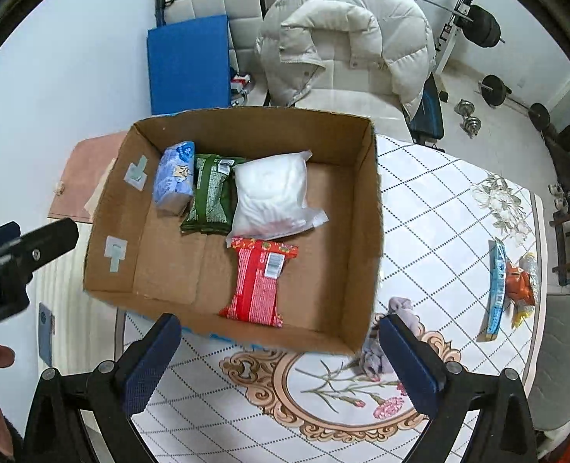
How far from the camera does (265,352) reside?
0.290 metres

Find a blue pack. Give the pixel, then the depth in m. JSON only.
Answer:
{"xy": [174, 176], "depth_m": 0.290}

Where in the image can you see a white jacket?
(364, 43)

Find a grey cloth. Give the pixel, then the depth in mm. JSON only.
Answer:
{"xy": [374, 356], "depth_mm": 249}

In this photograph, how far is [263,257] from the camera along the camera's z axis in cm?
27.5

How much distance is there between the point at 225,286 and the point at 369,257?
190mm

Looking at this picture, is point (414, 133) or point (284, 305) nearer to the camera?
point (284, 305)

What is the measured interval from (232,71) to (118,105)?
44.7cm

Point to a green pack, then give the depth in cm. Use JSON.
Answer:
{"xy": [211, 196], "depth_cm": 29.6}

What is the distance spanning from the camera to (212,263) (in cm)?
31.8

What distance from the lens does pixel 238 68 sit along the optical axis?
78.7cm

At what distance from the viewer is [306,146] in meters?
0.310

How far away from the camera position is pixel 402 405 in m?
0.251

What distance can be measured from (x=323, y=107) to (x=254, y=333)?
757 millimetres

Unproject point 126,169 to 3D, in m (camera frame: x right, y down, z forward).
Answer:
(-0.231, -0.095, 0.285)

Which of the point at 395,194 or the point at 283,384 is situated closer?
the point at 283,384

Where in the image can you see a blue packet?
(496, 290)

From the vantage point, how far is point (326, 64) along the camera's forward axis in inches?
25.92

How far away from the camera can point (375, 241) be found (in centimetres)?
21.4

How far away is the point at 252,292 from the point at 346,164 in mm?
222

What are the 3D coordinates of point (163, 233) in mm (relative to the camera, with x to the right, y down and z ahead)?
(-187, 1, 334)

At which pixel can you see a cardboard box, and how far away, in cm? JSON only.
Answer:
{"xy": [362, 225], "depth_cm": 26.4}
